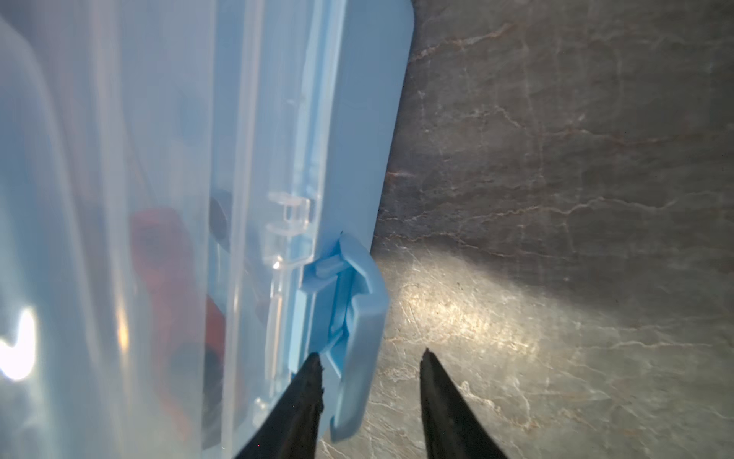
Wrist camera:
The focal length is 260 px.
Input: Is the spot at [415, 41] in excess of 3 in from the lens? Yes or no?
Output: yes
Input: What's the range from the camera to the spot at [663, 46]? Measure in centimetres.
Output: about 8.7 cm
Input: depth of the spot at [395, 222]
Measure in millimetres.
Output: about 142 mm
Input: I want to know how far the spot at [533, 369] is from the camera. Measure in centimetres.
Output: about 12.4 cm
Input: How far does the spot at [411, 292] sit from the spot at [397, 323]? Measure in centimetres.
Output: about 2.2 cm
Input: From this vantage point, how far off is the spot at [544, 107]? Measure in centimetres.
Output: about 10.5 cm
